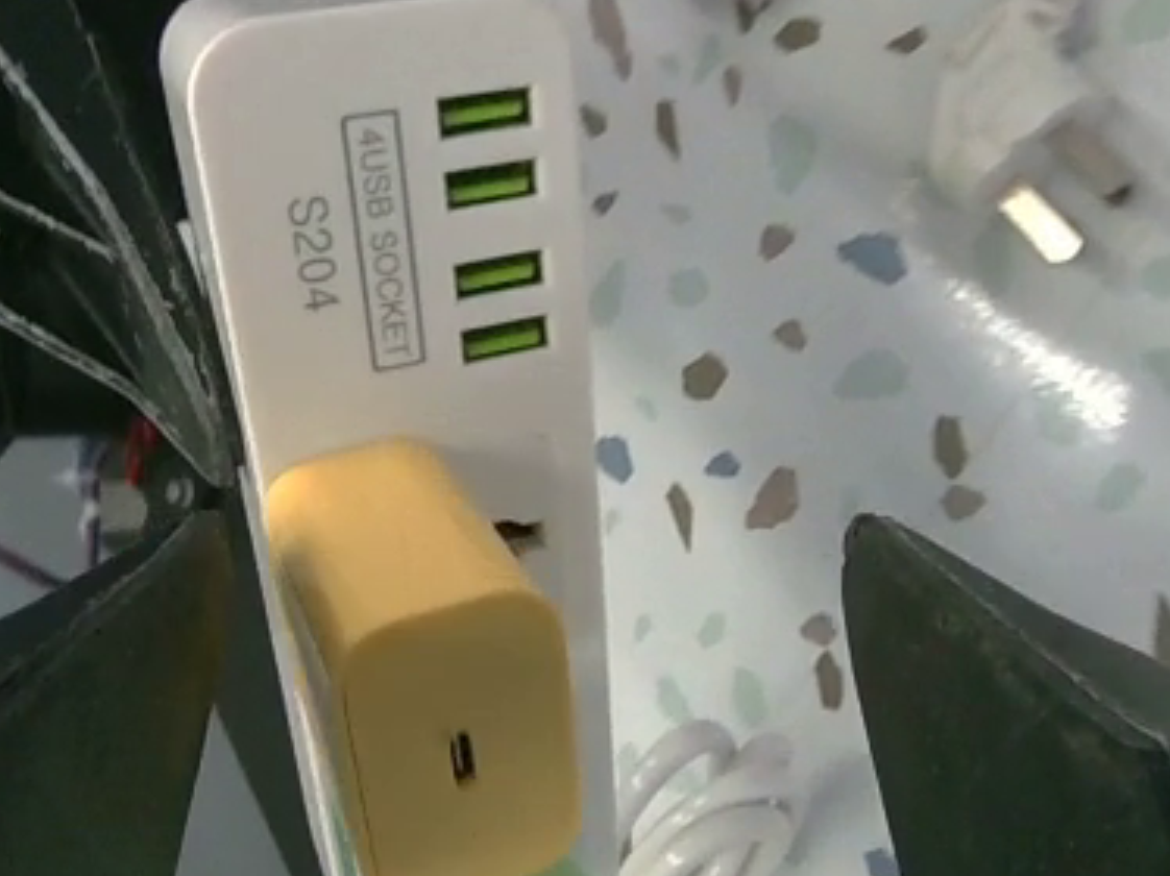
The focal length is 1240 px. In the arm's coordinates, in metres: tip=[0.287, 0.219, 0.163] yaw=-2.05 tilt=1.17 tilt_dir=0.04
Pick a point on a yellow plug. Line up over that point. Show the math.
Yellow plug: pixel (439, 652)
Going straight down, the gripper lands at: (532, 545)
Error right in the picture ≈ 0.006 m, after correcting for the viewing angle (in raw pixels, the point is left of the landing spot)
Error up in the picture ≈ -0.010 m
Picture right, in the arm's axes = (cos(yaw), sin(yaw)) = (cos(-2.05), sin(-2.05)) = (-0.461, -0.887)
Picture up, in the arm's axes = (-sin(yaw), cos(yaw)) = (0.887, -0.461)
Move = error right × picture right + error up × picture up = 0.006 × (-0.461, -0.887) + (-0.010) × (0.887, -0.461) = (-0.012, -0.001) m
Target = tip + move = (0.287, 0.219) + (-0.012, -0.001) = (0.275, 0.218) m
Length of the move = √((-0.012)² + (-0.001)²) = 0.012 m
Already lined up (within 0.02 m)? 0.012 < 0.02, so yes
